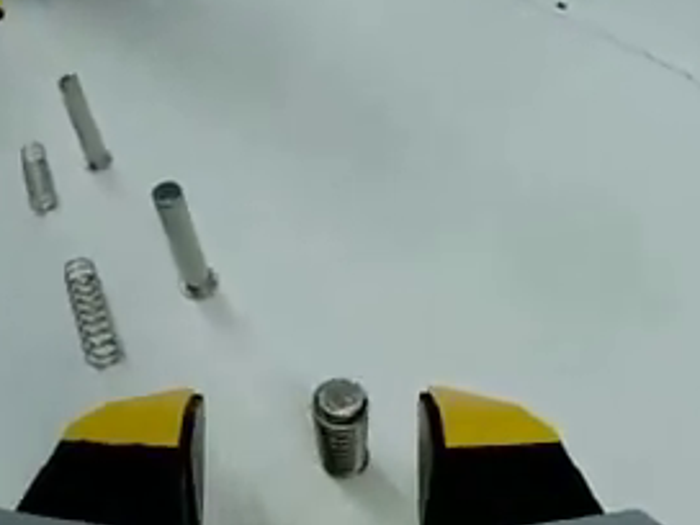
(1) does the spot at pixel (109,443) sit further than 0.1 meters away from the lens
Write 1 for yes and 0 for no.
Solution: 0
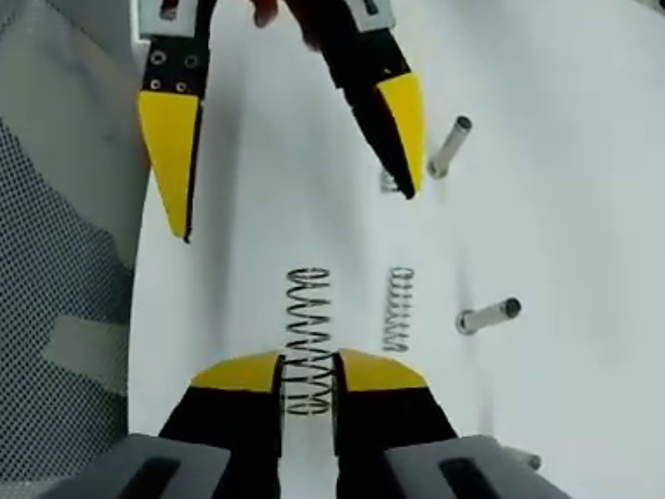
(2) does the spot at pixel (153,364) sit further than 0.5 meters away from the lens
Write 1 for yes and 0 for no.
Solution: 0
